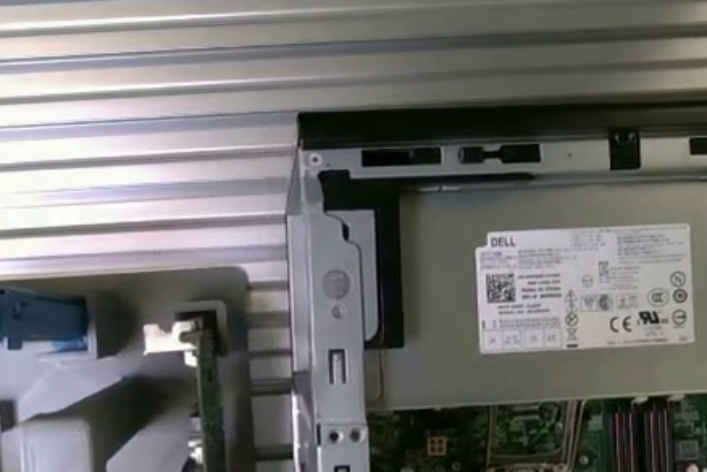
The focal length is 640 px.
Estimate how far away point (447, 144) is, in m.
0.213
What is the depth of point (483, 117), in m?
0.214
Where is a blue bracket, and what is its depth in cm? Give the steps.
Location: (13, 316)
Edges: (21, 291), (21, 345)
Size in pixels = 345 - 291 = 54 px
Actual size ≈ 2.2 cm
Distance = focal length * actual size / size in pixels = 640 * 2.2 / 54 = 26.1 cm
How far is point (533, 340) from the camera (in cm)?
22.5
